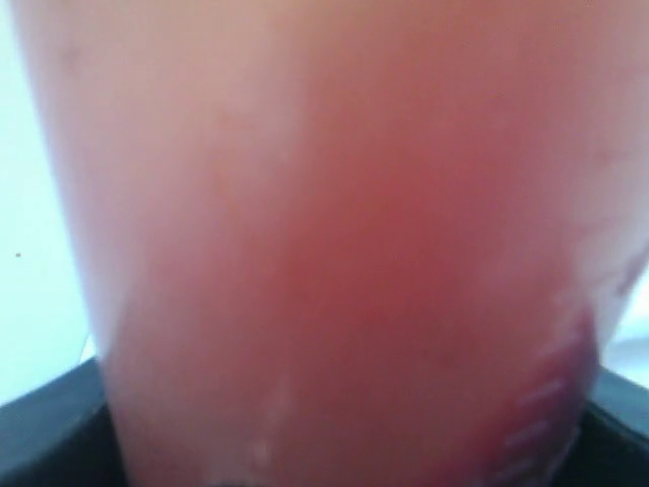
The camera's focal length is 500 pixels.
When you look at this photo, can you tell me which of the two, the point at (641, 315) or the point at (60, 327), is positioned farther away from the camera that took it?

the point at (60, 327)

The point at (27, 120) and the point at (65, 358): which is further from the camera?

the point at (65, 358)

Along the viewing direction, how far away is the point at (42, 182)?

around 29.1cm

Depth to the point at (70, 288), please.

around 33.0cm

